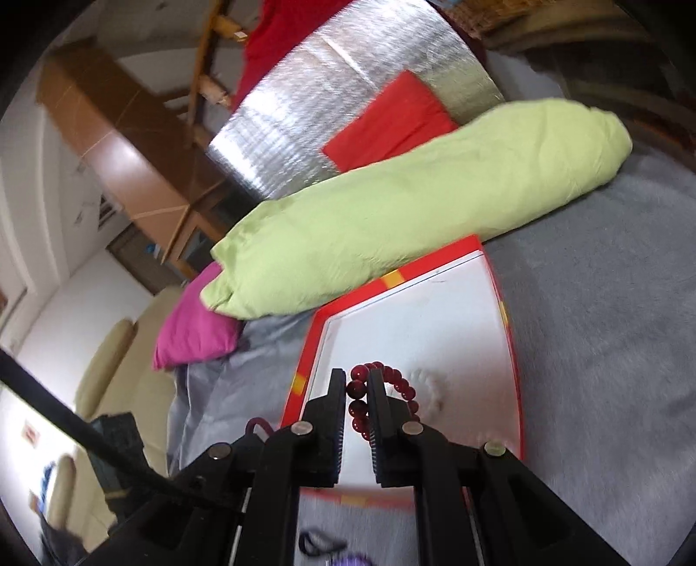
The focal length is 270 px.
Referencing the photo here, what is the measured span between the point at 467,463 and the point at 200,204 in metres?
1.11

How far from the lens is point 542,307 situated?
0.20 meters

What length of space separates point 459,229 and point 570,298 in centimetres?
14.9

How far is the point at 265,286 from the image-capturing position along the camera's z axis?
46.7 cm

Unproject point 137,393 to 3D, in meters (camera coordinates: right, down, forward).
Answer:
(-0.770, 0.311, 0.687)

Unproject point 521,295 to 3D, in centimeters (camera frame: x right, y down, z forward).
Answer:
(16.4, -1.1, 22.4)

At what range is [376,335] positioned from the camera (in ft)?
1.08

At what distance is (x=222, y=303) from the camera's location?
0.59 meters

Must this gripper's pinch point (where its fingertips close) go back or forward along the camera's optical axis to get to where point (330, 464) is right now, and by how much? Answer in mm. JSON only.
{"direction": "back", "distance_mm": 63}

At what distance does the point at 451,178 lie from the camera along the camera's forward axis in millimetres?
268

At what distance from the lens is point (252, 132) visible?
0.79 meters

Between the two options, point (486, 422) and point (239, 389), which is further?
point (239, 389)

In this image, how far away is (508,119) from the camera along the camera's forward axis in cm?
24.1

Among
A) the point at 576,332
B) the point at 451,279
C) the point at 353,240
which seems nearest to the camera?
the point at 576,332

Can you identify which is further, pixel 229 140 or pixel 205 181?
pixel 205 181

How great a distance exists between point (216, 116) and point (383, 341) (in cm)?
120.3

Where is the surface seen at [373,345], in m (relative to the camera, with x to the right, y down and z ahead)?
(0.024, 0.047, 0.321)

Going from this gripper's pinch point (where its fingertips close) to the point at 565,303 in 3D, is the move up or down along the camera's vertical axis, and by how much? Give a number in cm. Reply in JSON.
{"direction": "up", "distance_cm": 4.0}

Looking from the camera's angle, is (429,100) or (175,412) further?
(175,412)

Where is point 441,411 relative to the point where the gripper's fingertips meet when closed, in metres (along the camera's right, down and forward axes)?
(0.073, 0.051, 0.075)

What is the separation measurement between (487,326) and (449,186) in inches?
6.37

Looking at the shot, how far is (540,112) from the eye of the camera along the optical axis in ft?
0.64

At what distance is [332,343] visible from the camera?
387 millimetres

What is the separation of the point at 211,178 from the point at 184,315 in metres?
0.63

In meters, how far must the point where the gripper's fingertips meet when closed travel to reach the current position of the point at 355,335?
0.23

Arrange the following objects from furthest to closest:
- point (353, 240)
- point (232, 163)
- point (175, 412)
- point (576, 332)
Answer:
point (232, 163)
point (175, 412)
point (353, 240)
point (576, 332)

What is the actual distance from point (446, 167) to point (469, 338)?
0.20 m
